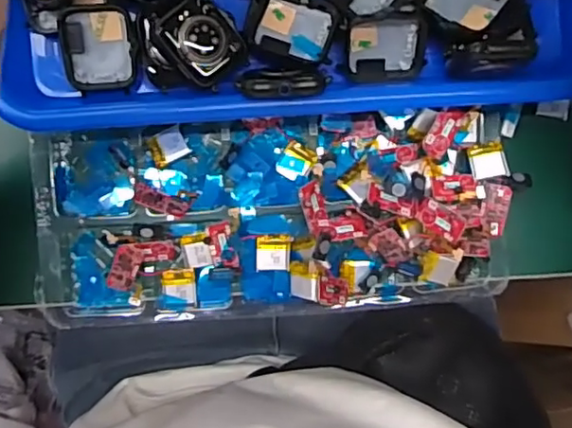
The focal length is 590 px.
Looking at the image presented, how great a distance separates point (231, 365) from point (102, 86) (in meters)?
0.265

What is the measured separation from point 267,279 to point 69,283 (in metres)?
0.113

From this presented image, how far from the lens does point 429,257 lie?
1.083ft

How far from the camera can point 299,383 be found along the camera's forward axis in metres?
0.401

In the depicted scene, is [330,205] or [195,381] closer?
[330,205]

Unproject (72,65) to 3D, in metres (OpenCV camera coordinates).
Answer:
(-0.113, -0.078, 0.313)

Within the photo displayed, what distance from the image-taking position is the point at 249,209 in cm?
32.9

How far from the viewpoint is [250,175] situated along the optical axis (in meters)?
0.331

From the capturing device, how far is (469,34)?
0.959ft

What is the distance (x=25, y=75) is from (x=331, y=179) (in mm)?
175

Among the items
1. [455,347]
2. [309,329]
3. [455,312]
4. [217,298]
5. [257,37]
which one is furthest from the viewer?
[309,329]

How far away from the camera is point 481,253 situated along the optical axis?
1.059 ft

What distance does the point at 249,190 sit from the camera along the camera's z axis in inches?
13.02

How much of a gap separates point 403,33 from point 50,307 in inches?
9.64

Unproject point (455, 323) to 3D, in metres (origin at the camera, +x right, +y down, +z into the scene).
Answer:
(0.133, 0.086, 0.468)

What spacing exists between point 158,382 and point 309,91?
301 mm

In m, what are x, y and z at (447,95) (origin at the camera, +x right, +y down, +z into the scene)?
(0.090, -0.066, 0.330)

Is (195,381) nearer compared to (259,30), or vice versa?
(259,30)

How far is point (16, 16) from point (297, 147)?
160 mm

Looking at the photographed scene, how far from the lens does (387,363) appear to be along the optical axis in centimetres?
44.6

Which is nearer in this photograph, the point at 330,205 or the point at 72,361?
the point at 330,205

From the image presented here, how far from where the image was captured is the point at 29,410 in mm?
795

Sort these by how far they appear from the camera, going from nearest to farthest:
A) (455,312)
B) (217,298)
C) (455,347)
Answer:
1. (217,298)
2. (455,347)
3. (455,312)
